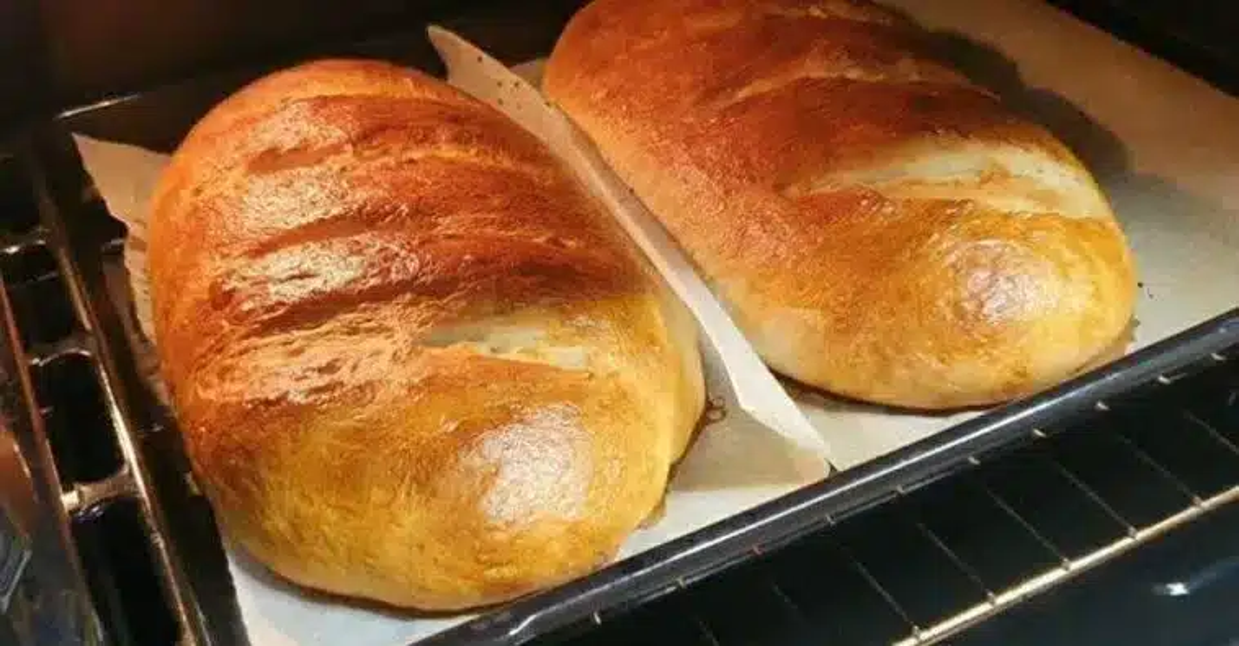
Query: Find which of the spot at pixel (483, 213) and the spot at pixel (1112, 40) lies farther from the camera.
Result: spot at pixel (1112, 40)
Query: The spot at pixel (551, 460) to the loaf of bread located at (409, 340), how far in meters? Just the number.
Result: 0.080
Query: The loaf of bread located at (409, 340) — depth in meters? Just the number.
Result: 0.908
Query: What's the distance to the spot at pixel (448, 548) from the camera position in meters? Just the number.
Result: 0.862
